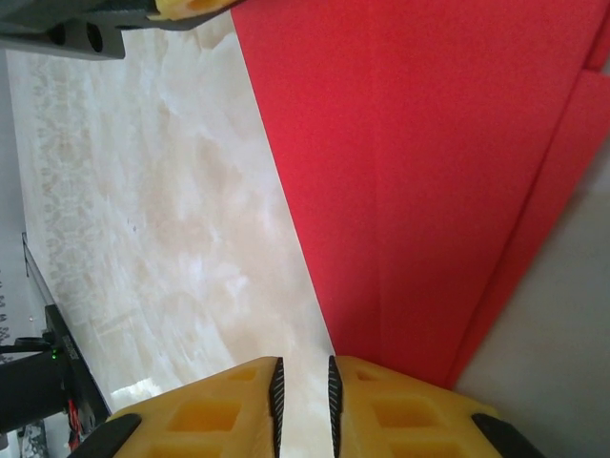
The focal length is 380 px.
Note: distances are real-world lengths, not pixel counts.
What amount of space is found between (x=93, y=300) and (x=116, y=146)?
14.5 centimetres

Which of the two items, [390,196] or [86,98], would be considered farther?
[86,98]

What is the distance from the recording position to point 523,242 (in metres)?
0.062

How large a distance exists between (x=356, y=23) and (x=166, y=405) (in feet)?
0.276

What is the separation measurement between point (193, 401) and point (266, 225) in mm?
57

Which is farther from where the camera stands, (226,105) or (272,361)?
(226,105)

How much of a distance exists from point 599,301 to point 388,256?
0.122 feet

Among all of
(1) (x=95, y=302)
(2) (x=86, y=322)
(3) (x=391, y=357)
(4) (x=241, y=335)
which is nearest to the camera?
(3) (x=391, y=357)

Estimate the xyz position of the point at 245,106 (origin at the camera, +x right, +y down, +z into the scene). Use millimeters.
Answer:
(-18, -39, 114)

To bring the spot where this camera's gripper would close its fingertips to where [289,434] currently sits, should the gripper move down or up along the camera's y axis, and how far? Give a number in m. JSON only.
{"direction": "down", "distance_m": 0.029}

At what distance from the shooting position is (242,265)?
0.127 meters

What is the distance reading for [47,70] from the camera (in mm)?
307

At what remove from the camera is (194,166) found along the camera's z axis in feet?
0.466

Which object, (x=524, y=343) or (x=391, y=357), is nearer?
(x=524, y=343)

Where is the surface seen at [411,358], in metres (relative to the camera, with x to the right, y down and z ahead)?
(0.023, 0.027, 0.081)

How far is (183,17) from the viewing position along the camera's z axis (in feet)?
0.243

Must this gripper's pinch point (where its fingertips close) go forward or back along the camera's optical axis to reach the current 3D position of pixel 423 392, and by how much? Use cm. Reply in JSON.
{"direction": "back", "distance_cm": 2.2}

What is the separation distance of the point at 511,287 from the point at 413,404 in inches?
1.10

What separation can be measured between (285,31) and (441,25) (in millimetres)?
43

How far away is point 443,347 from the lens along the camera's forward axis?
7.5 cm

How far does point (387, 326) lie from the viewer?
8.5cm

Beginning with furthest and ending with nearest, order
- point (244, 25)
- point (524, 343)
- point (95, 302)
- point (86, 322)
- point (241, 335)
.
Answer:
point (86, 322), point (95, 302), point (241, 335), point (244, 25), point (524, 343)

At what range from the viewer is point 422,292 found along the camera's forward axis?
0.077 m

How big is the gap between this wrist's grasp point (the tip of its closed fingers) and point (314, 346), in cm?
1.2

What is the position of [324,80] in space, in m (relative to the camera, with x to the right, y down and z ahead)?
(0.005, -0.036, 0.088)

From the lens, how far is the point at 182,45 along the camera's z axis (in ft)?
0.450

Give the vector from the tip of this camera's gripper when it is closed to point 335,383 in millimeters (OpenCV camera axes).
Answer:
(6, -4, -14)
